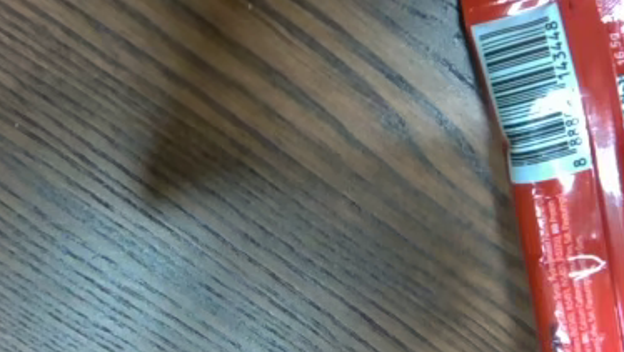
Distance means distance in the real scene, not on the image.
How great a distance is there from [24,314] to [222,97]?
3.15 inches

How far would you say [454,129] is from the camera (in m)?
0.12

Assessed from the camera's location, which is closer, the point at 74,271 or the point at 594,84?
the point at 594,84

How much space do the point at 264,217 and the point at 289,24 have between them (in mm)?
43

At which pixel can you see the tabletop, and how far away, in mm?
[75, 164], 123 mm

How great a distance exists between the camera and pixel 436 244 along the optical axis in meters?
0.13

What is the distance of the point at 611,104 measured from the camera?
4.38 inches

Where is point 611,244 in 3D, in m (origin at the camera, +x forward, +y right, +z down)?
(0.118, 0.063, 0.015)

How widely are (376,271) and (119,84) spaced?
0.239ft

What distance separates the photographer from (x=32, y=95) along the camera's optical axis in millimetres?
118

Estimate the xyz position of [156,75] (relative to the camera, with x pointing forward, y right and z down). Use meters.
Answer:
(0.117, -0.034, -0.022)

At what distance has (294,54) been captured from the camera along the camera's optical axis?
0.377ft

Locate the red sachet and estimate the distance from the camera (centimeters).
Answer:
(584, 214), 11.7 centimeters

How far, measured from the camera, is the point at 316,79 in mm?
116

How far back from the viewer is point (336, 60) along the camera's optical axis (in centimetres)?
11.5

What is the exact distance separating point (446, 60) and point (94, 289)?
100mm

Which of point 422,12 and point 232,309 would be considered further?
point 232,309

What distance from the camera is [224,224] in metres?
0.13
